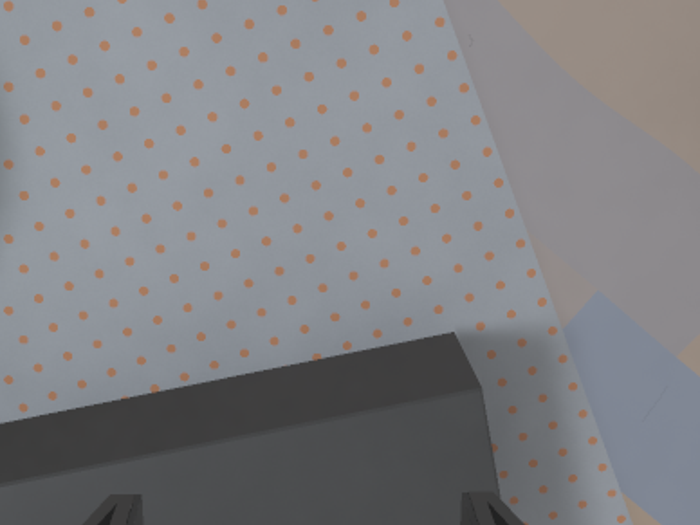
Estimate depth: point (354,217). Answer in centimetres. 31.5
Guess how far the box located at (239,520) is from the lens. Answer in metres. 0.288
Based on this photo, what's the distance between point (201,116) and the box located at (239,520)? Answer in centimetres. 11.8
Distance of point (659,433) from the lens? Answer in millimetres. 342
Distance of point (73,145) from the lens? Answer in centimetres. 30.3
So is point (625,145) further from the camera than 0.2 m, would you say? Yes.
